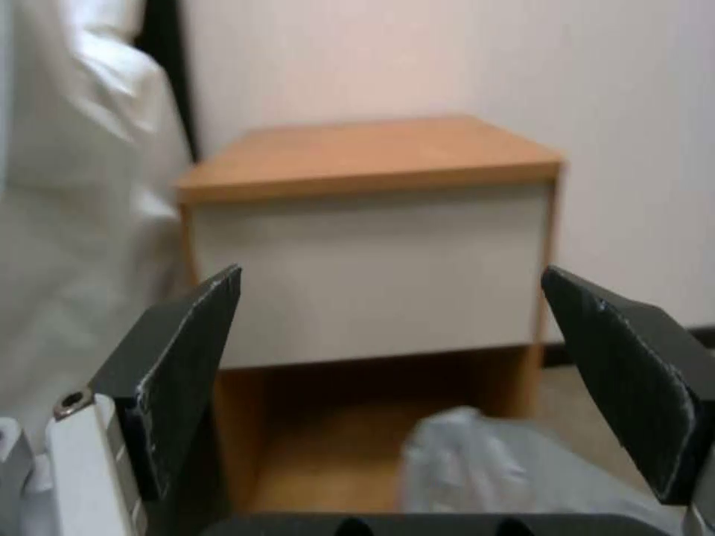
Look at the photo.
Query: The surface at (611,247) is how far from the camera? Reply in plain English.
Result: That's 747 mm.
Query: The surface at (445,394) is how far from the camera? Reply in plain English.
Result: That's 673 mm.
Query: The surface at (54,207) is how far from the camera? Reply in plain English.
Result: That's 194 mm.
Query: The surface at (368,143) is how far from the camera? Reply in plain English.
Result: That's 461 mm.
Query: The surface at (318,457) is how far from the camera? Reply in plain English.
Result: That's 579 mm.
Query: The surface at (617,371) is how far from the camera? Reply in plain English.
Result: That's 89 mm.
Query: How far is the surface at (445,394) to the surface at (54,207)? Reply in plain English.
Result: Approximately 613 mm.
